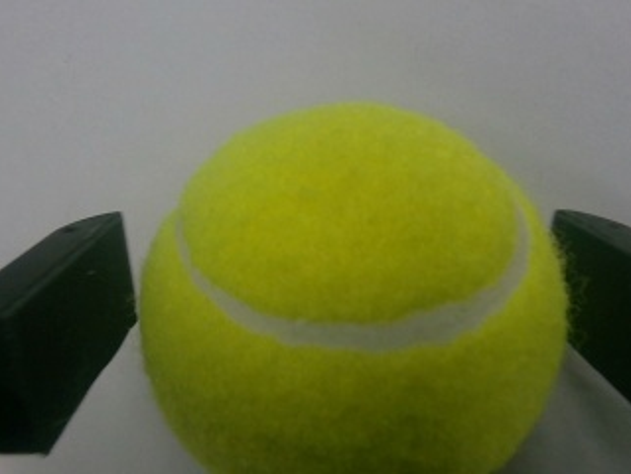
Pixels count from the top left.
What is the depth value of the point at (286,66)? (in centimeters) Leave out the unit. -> 13.3
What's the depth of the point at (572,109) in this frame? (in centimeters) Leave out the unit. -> 11.1
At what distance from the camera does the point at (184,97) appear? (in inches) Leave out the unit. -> 5.4
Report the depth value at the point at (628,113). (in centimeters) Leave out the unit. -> 10.8
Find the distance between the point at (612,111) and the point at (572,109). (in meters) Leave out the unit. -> 0.009
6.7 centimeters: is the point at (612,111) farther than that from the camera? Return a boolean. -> True
